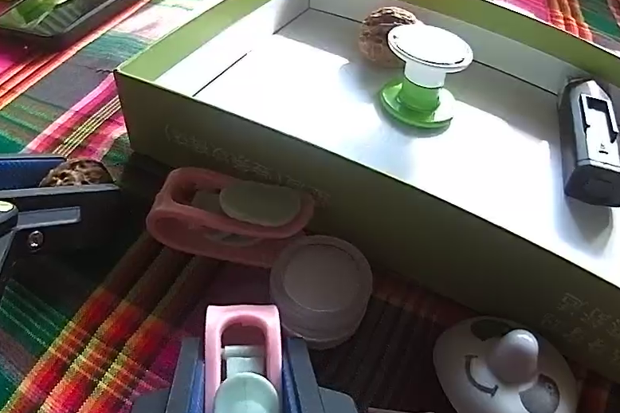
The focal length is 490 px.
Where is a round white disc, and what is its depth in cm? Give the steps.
Pixel: (320, 285)
Edge pixels: (276, 260), (363, 318)
Span in the image = sqrt((363 - 276)**2 + (318 - 260)**2) = 105 px
Real span ~ 2.8 cm
Depth = focal length * real span / span in the image = 490 * 2.8 / 105 = 13.1 cm
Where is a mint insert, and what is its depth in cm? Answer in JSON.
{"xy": [245, 411], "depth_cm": 10.1}
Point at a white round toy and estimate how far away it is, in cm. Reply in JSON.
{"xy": [504, 384], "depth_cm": 9.9}
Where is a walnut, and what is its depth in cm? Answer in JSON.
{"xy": [82, 171], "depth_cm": 15.0}
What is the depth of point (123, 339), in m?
0.14
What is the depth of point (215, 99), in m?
0.20
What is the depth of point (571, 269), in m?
0.10
